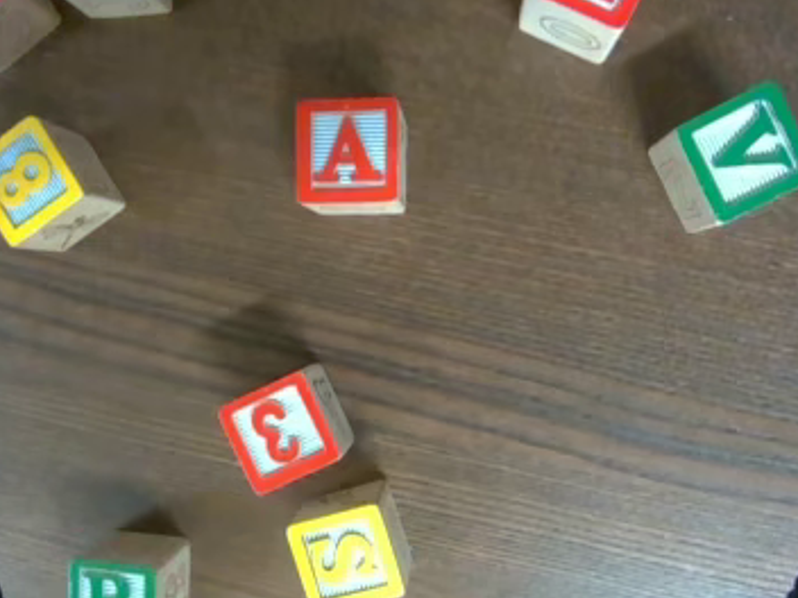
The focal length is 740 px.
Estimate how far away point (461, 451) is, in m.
0.250
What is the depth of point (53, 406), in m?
0.267
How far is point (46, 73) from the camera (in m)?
0.256
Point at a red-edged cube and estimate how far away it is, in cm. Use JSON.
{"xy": [286, 424], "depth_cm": 22.6}
